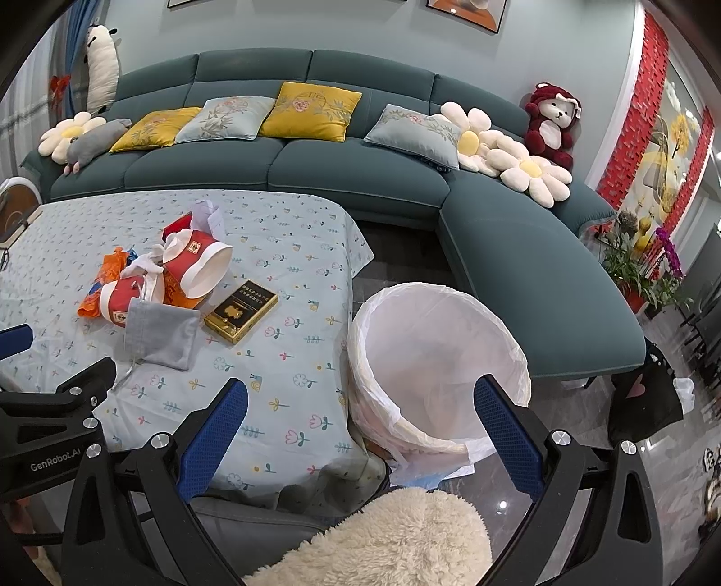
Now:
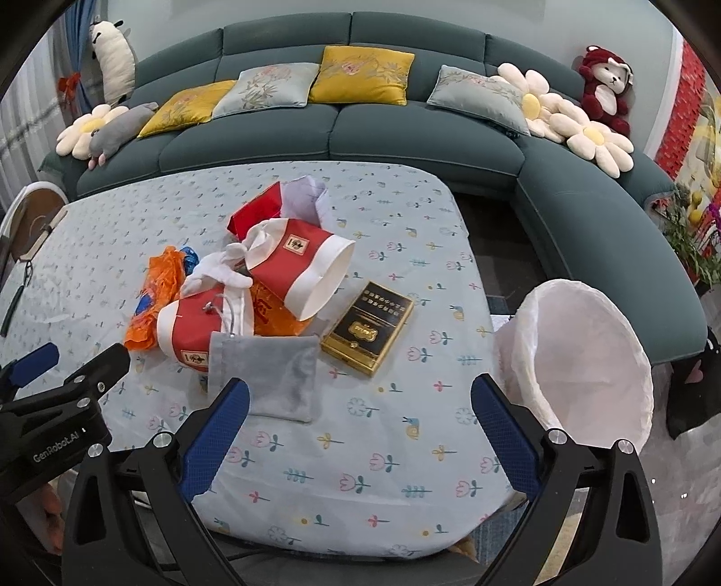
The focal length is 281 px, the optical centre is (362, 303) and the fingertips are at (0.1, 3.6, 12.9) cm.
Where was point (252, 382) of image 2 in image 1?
[153, 337]
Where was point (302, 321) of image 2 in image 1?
[190, 299]
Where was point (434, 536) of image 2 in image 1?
[263, 474]
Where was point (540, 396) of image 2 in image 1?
[365, 367]
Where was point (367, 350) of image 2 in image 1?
[233, 324]
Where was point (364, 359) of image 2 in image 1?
[229, 330]
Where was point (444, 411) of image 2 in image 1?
[284, 374]
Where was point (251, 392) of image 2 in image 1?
[151, 344]
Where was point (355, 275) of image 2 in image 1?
[242, 276]
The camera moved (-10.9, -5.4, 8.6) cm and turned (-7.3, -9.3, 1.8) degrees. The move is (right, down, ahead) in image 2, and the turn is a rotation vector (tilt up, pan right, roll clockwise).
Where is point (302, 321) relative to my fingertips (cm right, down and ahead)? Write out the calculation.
Match in image 1: (190, 299)
Lens distortion: too large to triangulate
Estimated depth ≈ 25.2 cm
Right of the camera = (x - centre x) × depth / focal length = (302 - 362) × 25.2 / 281 = -5.4 cm
Down from the camera = (y - centre y) × depth / focal length = (321 - 303) × 25.2 / 281 = 1.6 cm
Offset = (right, down, depth) - fingertips = (-5.4, 1.6, 25.2) - (0.1, 3.6, 12.9) = (-5.5, -2.0, 12.3) cm
Would the fingertips close on that exact spot? no
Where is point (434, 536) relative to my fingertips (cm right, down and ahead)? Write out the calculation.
Match in image 1: (263, 474)
Lens distortion: too large to triangulate
Estimated depth ≈ 16.2 cm
Right of the camera ≈ 5.8 cm
Down from the camera ≈ 18.8 cm
Offset = (right, down, depth) - fingertips = (5.8, 18.8, 16.2) - (0.1, 3.6, 12.9) = (5.7, 15.2, 3.3) cm
Would the fingertips close on that exact spot? no
